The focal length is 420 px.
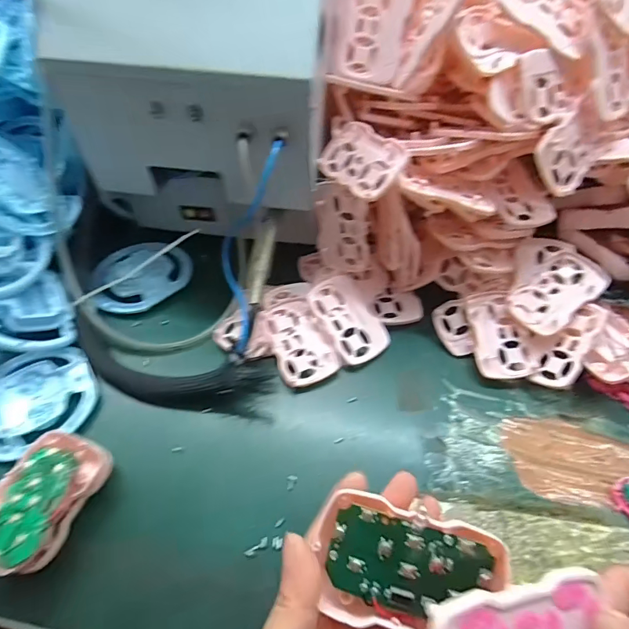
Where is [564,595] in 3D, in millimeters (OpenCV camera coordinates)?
(104, 116, 169)

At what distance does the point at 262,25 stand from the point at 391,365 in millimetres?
304

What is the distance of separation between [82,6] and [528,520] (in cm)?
49.7

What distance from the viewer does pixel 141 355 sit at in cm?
41.1

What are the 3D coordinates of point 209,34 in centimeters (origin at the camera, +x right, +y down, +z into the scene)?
(-7.8, -21.0, 31.9)

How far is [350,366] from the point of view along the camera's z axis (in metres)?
0.405

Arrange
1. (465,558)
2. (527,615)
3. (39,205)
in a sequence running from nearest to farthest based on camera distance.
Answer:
(527,615) → (465,558) → (39,205)

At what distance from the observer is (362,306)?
1.390 ft

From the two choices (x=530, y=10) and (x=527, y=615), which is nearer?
(x=527, y=615)

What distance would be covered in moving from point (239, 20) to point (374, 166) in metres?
0.148

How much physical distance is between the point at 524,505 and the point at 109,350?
15.17 inches

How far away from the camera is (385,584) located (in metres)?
0.189

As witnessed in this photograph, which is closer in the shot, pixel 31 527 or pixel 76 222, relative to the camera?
pixel 31 527

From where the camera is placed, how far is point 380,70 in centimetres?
37.0

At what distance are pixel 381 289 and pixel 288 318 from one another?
107 mm

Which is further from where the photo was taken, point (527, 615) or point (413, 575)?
point (413, 575)

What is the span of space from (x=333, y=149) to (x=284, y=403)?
24.2cm

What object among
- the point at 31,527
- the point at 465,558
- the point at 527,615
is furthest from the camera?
the point at 31,527

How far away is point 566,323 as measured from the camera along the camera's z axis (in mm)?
375

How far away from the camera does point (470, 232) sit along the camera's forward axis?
0.414 metres

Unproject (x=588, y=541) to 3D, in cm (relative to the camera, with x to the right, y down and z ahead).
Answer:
(19.8, 16.3, 29.2)

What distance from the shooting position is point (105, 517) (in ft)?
1.095

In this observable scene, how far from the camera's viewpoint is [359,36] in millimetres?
372
